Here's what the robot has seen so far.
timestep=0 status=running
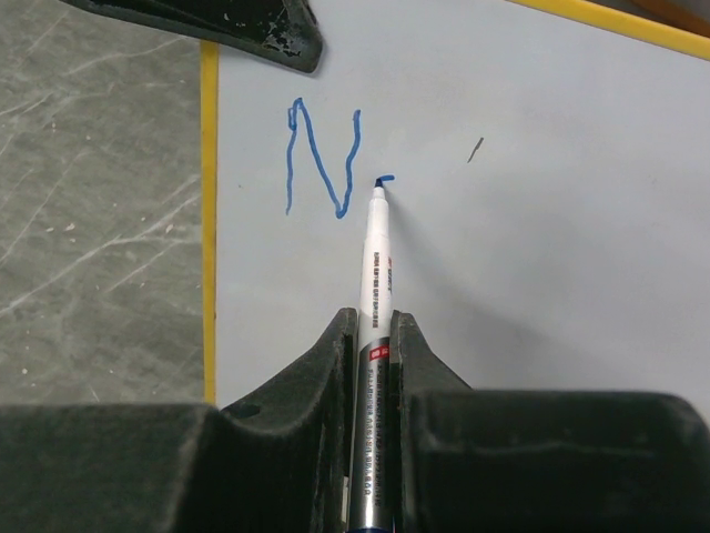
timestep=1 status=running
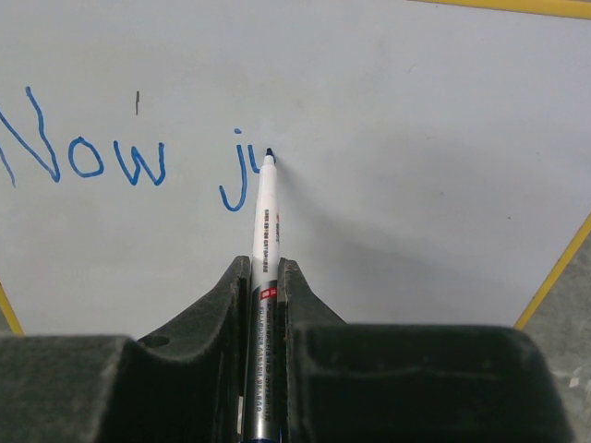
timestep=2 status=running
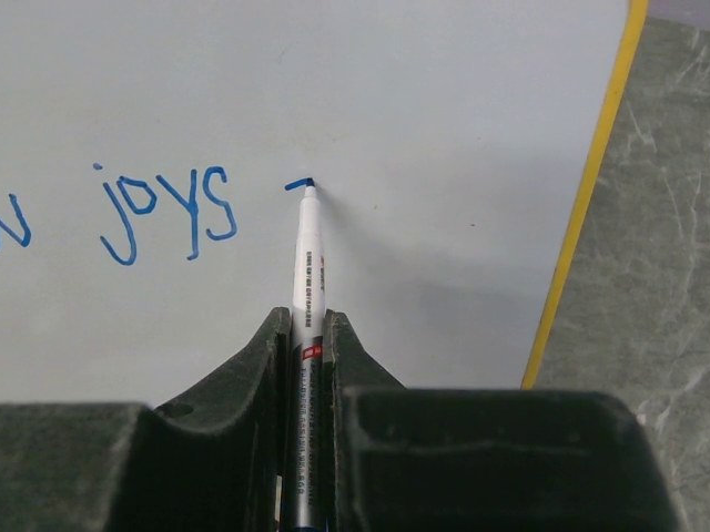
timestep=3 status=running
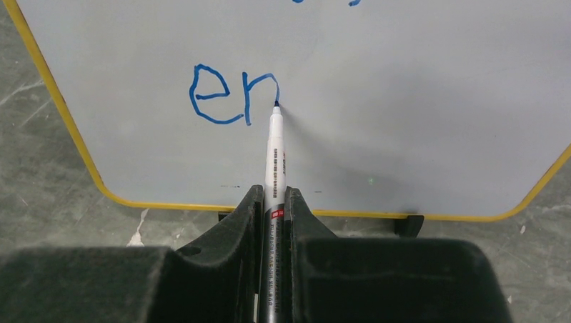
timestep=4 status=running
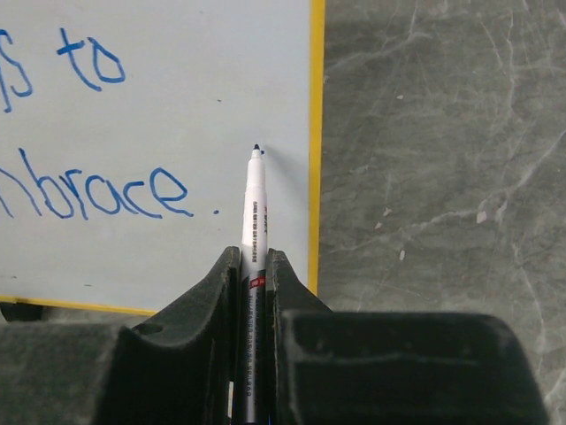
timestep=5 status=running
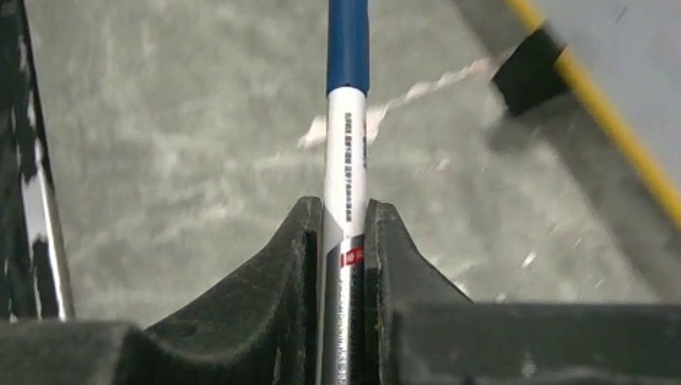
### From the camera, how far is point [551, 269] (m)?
0.222

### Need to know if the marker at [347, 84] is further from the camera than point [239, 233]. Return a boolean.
False

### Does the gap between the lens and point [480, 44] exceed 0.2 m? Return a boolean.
True

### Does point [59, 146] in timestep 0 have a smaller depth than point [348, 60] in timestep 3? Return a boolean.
False

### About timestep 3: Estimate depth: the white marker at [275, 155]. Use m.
0.151

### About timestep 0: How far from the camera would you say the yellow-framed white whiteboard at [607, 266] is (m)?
0.207

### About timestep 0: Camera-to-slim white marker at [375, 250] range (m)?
0.160

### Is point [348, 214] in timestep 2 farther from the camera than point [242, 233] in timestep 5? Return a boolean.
False

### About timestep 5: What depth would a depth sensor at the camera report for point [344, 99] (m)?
0.165

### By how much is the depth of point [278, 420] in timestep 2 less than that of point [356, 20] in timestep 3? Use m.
0.054

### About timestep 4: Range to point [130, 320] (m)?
0.323

